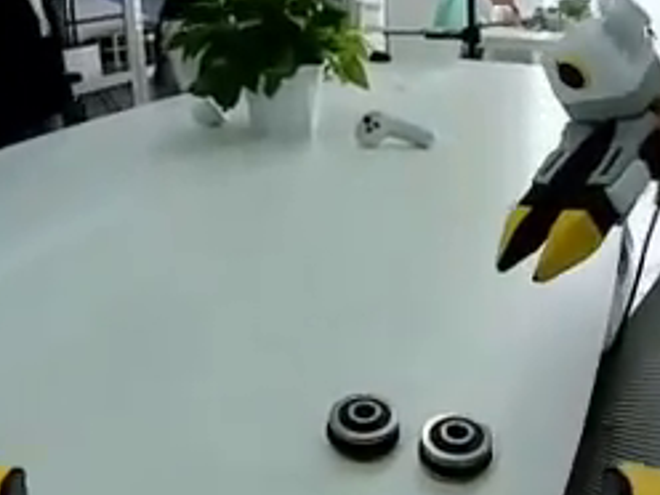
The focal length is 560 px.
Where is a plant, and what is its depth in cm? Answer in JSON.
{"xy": [248, 38], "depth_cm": 92.4}
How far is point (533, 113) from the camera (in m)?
1.151
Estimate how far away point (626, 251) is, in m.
0.572
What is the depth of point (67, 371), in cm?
39.1
